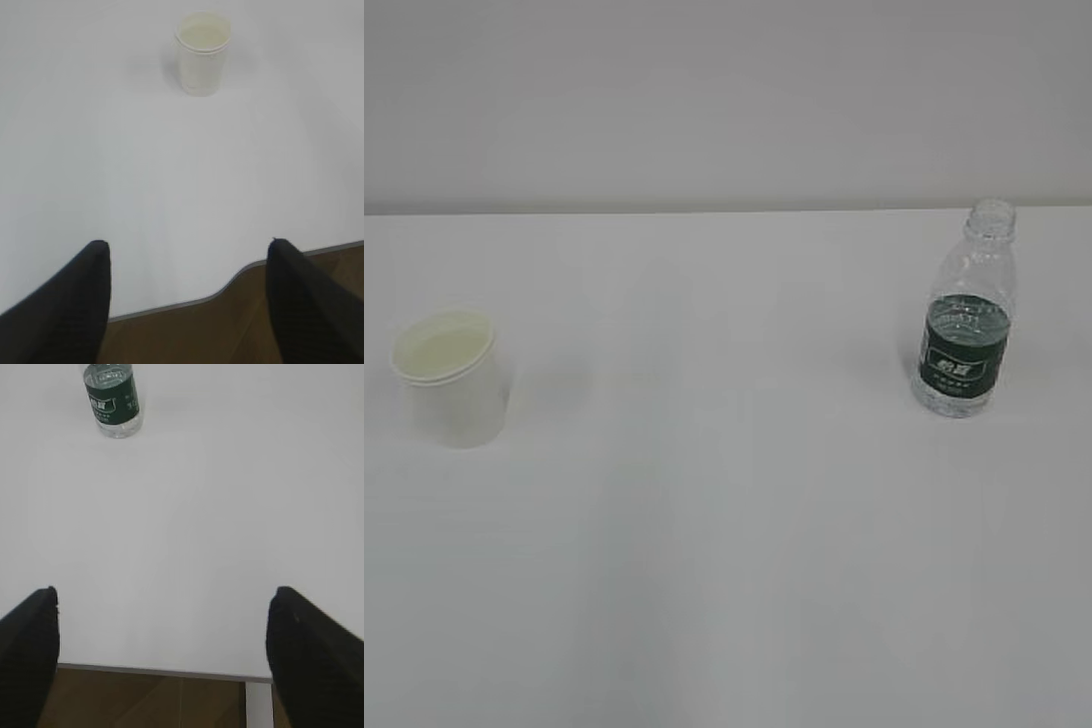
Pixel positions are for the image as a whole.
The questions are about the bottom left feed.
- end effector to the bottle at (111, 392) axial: 38.3 cm
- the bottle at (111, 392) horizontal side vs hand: Left
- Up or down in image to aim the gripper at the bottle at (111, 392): Up
